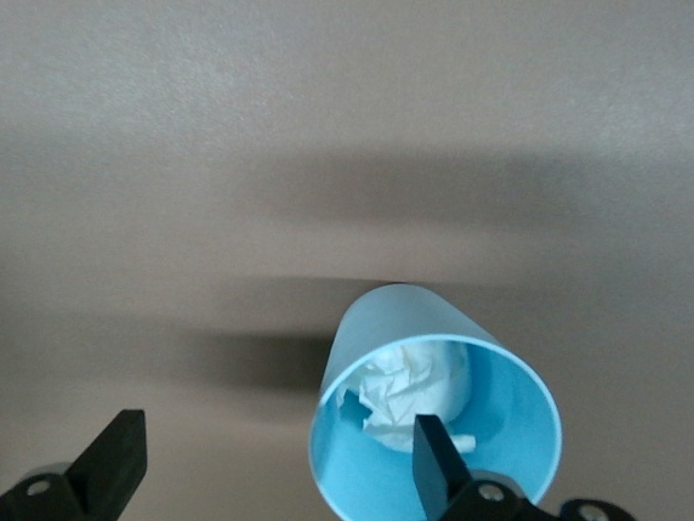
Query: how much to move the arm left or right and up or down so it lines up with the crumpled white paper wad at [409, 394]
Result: 0.050 m right, then 0.009 m up
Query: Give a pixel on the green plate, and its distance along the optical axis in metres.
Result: I can't tell, because I don't see any green plate.
